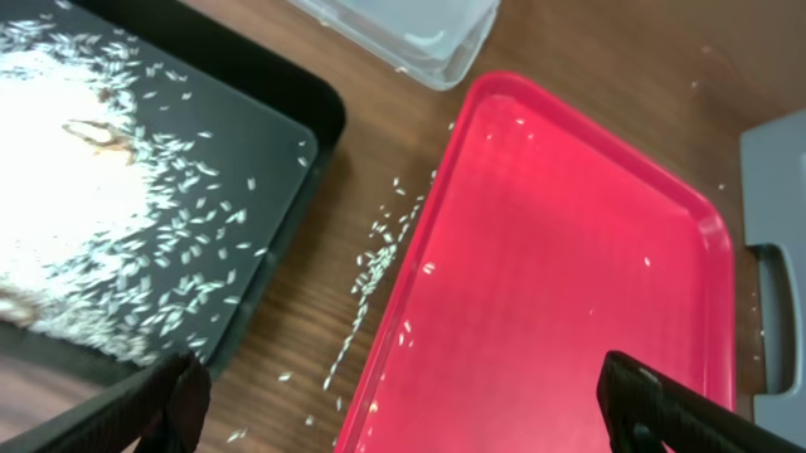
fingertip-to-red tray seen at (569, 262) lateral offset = right: 13.2 centimetres
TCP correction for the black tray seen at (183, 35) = left: 13.5 centimetres, then up: 6.8 centimetres
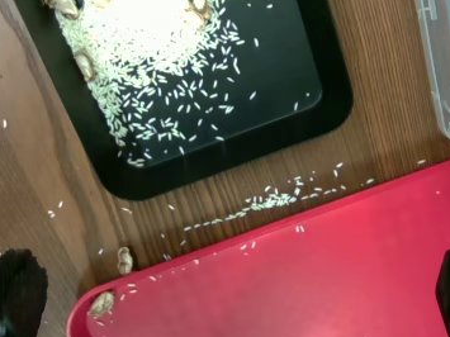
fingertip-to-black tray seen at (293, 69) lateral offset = right: 4.0 centimetres
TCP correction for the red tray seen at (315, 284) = right: 6.7 centimetres, then down: 22.1 centimetres
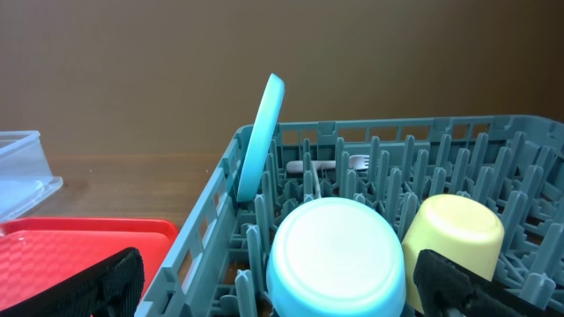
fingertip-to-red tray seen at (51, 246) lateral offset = left: 31.2 centimetres
